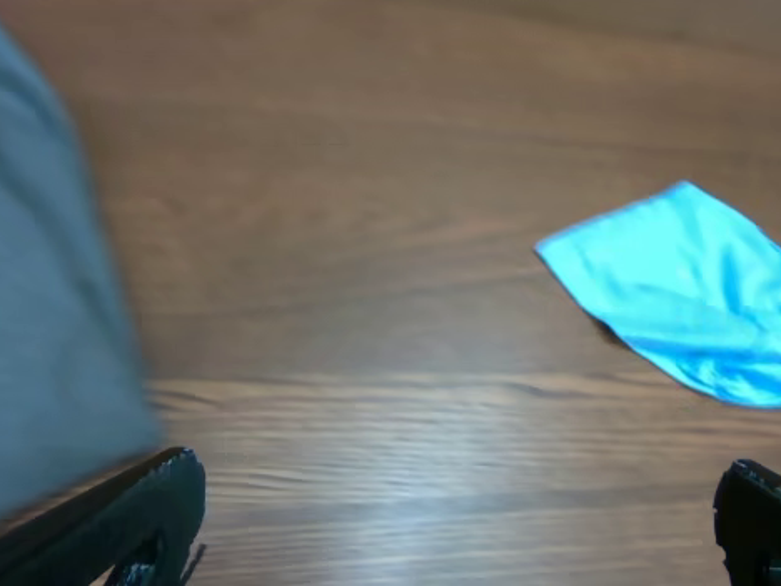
### With 270 mm more along my pointing direction, would I still be short of the grey cloth at pixel x=40, y=416? True or false?
False.

### lateral delta fingertips to the grey cloth at pixel x=40, y=416
Best guess: 181 mm left.

